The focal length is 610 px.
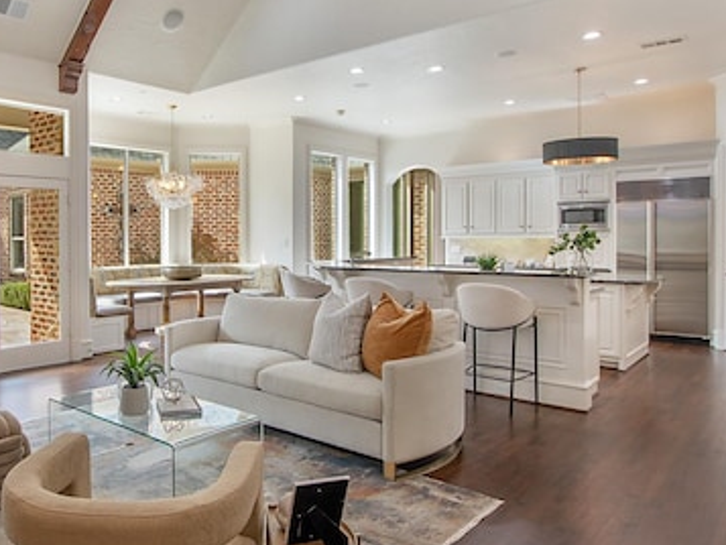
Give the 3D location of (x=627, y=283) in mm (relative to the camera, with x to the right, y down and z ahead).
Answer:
(2474, 82, 6504)

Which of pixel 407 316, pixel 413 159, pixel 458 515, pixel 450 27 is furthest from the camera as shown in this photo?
pixel 413 159

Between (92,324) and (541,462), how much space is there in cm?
481

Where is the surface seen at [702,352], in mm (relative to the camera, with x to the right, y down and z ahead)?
(3676, 860, 7709)

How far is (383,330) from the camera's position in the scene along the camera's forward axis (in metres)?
3.76

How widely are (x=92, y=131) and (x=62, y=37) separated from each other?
2.64 m

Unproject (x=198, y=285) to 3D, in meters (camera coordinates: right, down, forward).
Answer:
(-2.28, 0.18, 8.12)

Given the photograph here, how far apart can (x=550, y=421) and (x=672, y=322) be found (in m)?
4.27

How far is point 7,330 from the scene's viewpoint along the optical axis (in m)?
5.65

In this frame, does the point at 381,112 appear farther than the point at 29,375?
Yes

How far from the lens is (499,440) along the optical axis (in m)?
4.36

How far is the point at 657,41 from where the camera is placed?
20.0 ft

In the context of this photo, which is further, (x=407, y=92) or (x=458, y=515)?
(x=407, y=92)

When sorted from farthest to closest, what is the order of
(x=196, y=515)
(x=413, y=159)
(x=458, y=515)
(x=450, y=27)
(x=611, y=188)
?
(x=413, y=159), (x=611, y=188), (x=450, y=27), (x=458, y=515), (x=196, y=515)

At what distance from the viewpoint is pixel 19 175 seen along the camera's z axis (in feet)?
18.4

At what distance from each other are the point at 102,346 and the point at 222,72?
3514 mm

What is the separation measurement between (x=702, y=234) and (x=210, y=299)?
254 inches

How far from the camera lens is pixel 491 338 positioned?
553 centimetres

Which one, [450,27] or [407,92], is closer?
[450,27]

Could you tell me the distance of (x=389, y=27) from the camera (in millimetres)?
5634

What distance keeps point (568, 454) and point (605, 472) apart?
0.29 metres

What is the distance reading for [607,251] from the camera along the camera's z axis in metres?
8.80

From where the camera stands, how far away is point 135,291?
7.77m
